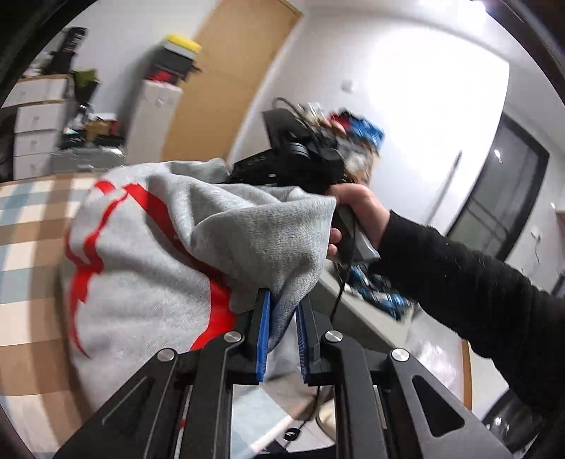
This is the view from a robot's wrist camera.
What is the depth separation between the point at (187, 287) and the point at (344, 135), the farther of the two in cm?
Approx. 105 centimeters

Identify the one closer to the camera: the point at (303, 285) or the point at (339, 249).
The point at (303, 285)

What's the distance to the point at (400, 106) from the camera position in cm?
Approx. 113 centimeters

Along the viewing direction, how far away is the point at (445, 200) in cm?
Approx. 112 centimeters

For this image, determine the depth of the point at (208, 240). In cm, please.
Approx. 12 centimeters

